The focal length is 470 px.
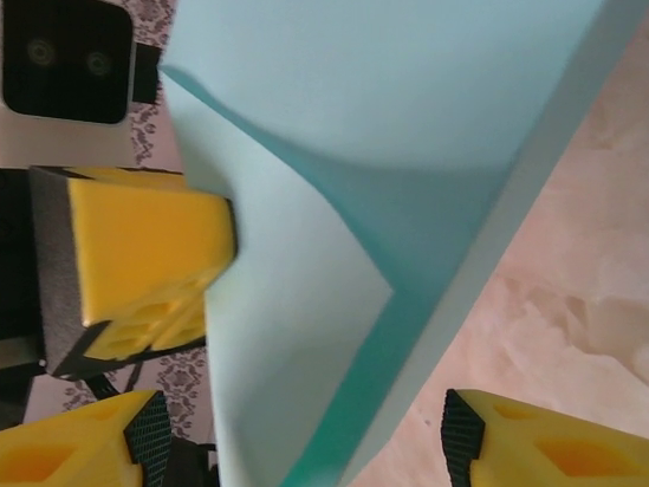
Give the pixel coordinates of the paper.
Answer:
[398,90]

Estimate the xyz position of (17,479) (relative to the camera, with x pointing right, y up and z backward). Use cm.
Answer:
(-4.6, -3.5, -6.7)

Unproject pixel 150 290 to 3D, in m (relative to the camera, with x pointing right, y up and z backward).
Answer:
(-0.038, -0.010, -0.099)

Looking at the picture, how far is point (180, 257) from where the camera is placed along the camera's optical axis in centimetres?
10.0

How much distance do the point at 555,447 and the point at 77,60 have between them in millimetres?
171

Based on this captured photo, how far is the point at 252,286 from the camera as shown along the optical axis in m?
0.10

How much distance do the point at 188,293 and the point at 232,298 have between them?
1.2 cm

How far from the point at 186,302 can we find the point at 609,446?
8.8 centimetres

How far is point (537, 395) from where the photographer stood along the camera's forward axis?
21.5 cm

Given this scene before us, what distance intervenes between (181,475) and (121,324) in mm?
380

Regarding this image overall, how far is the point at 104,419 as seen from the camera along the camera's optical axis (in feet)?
0.25

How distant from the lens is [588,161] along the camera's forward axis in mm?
207

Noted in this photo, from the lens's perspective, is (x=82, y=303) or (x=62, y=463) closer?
(x=62, y=463)

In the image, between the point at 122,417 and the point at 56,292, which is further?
the point at 56,292

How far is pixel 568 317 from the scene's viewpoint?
8.15 inches

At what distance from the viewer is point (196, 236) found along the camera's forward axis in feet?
0.33

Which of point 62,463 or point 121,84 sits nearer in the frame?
point 62,463

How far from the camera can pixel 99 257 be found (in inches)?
3.88
